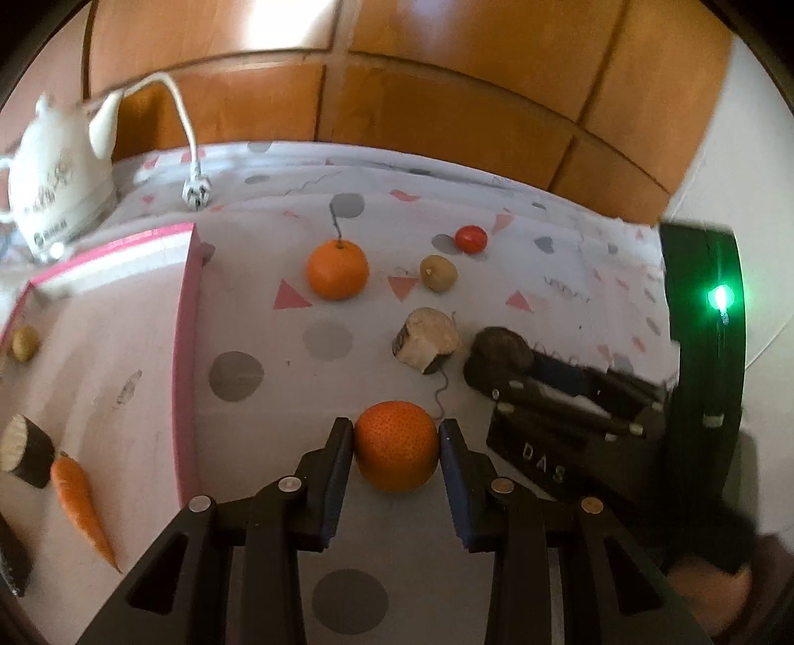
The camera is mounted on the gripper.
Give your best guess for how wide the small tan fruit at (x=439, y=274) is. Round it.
3 cm
